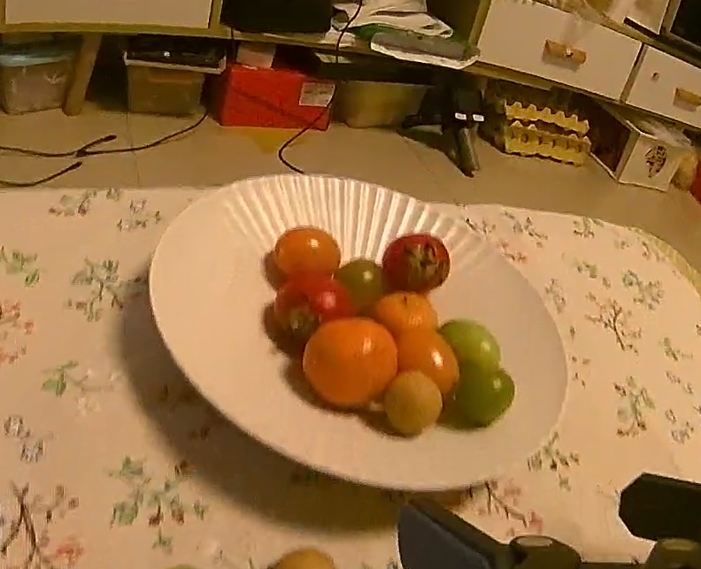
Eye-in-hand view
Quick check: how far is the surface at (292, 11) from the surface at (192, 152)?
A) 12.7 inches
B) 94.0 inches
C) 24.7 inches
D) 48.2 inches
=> A
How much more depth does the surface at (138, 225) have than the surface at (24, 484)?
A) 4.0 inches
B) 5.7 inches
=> B
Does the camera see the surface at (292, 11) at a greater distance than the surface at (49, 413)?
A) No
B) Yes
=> B
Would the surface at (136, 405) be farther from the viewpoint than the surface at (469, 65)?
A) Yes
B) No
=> B
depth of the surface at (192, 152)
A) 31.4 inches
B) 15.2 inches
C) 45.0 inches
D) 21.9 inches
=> C
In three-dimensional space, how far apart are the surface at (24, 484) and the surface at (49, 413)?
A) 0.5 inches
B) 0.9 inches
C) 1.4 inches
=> C
